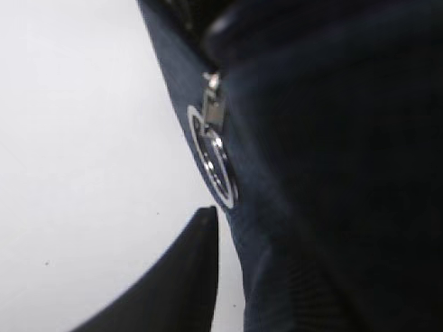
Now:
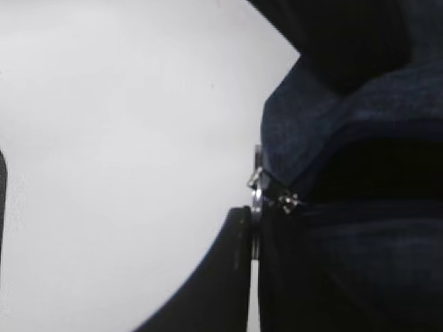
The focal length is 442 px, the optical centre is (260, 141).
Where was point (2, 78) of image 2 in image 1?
out of view
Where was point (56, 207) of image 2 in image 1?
out of view
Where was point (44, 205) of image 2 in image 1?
out of view
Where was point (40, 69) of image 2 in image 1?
out of view
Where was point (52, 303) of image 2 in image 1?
out of view
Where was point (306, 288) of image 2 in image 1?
on the gripper
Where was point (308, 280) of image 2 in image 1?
on the gripper
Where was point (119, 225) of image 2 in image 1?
out of view
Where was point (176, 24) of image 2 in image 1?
out of view
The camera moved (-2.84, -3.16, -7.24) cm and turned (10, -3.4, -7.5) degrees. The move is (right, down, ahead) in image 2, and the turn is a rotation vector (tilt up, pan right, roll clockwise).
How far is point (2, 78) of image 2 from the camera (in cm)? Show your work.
In image 1: out of view, so can't triangulate
Depth ≈ 32.3 cm
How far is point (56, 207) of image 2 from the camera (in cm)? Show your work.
In image 1: out of view, so can't triangulate
Depth ≈ 27.2 cm
